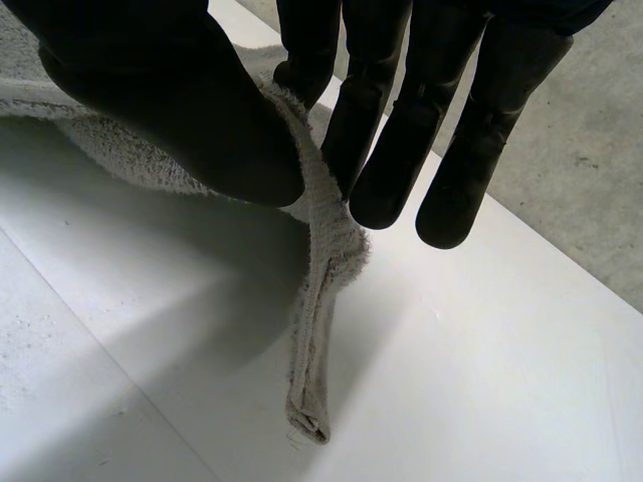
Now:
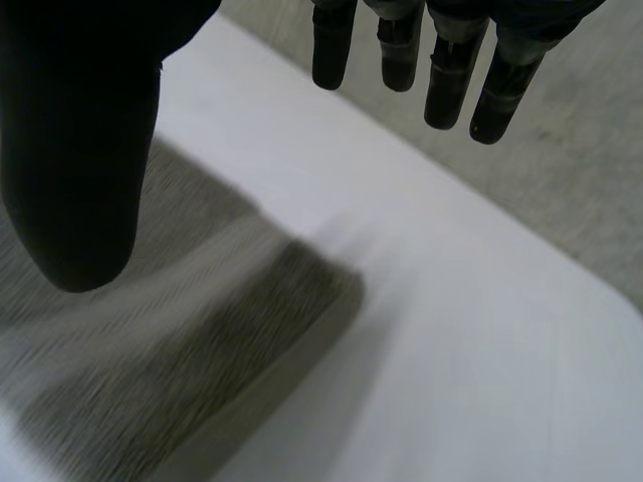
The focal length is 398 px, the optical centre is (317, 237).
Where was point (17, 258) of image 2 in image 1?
[129, 205]
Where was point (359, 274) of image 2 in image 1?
hidden
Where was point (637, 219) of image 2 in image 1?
out of view
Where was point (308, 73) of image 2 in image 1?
hidden
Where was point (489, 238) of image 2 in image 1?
[529, 253]
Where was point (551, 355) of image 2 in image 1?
[602, 365]
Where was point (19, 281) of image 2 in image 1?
[134, 226]
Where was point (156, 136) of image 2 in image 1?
hidden
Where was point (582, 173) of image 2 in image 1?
[616, 198]
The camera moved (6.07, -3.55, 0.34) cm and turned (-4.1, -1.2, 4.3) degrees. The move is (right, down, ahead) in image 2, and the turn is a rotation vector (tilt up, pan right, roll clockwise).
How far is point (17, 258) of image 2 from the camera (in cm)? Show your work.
In image 1: (129, 205)
Lens distortion: small
Corrected for the turn = (129, 205) rotated by (4.1, 1.2, -4.3) degrees = (135, 190)
Disparity in x = 135 - 17 = 118 px
Pixels from centre = 135 - 317 = -182 px
Depth = (focal length * move right - pixels from centre * move ahead) / disparity = (398 * 6.07 - (-182) * 0.34) / 118 = (2415.86 - (-61.88)) / 118 = 2477.74 / 118 = 21.0 cm
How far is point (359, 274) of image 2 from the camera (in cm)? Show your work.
In image 1: hidden, so can't triangulate
Depth by eye ≈ 31.0 cm
